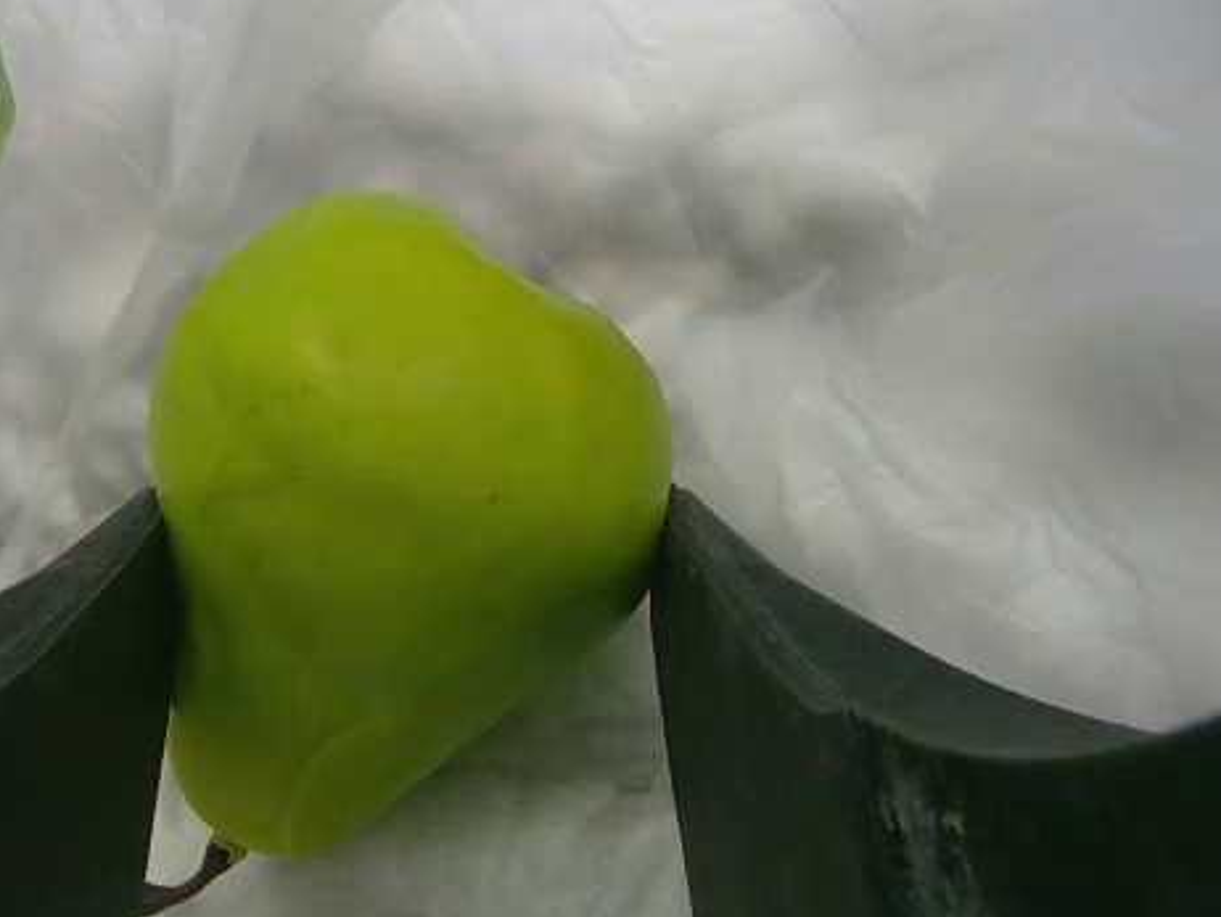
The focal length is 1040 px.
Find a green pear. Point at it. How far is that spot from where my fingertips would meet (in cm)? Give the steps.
Where the fingertips would meet: pixel (424, 521), depth: about 14.9 cm
Green pear: pixel (381, 418), depth: about 11.9 cm
Forward = object depth - fingertip depth = 11.9 - 14.9 = -3.0 cm
Right of the fingertips: about -0.4 cm
Down from the fingertips: about -1.6 cm
Distance = sqrt(forward^2 + right^2 + down^2) = sqrt((-3.0)^2 + (-0.4)^2 + (-1.6)^2) = 3.4 cm
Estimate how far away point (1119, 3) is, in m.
0.21
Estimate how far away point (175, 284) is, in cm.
23.0
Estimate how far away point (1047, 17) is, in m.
0.22
